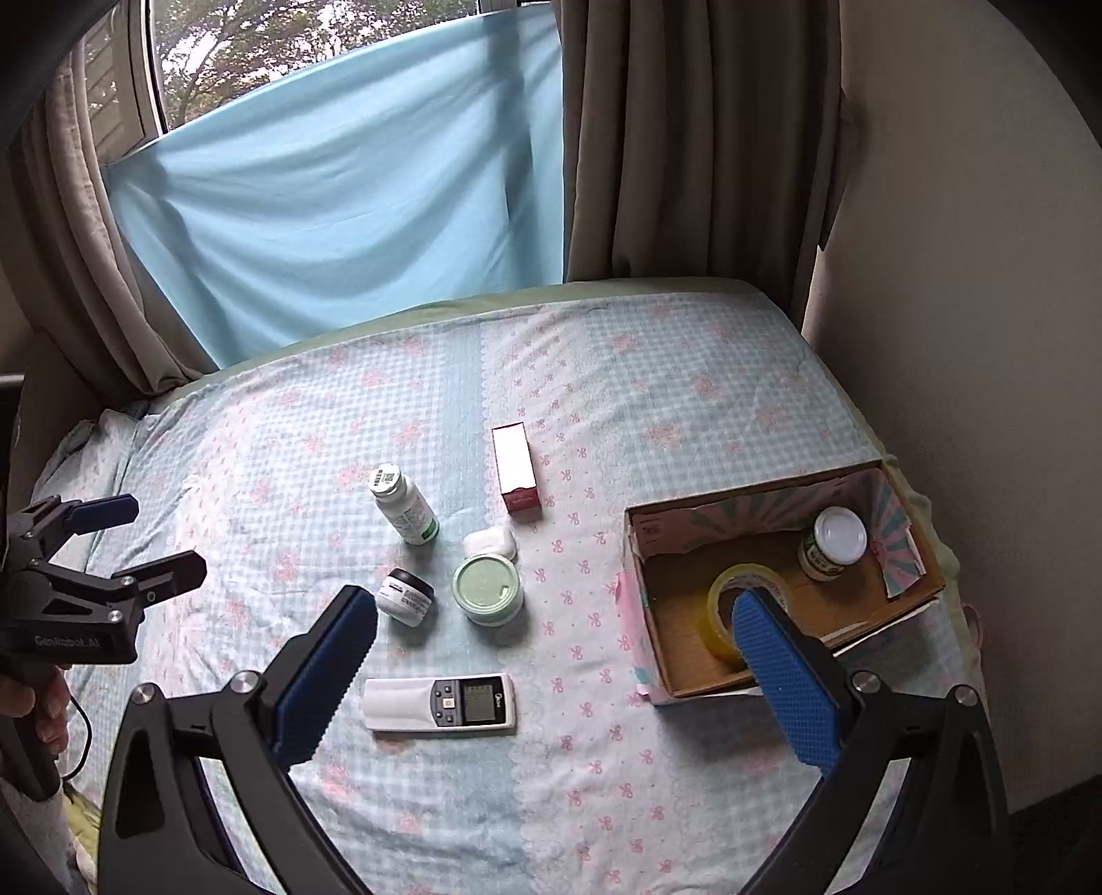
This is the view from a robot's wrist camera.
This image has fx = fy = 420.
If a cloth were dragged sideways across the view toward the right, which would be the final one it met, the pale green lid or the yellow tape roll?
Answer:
The yellow tape roll.
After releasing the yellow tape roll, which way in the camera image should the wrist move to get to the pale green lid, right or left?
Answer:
Left.
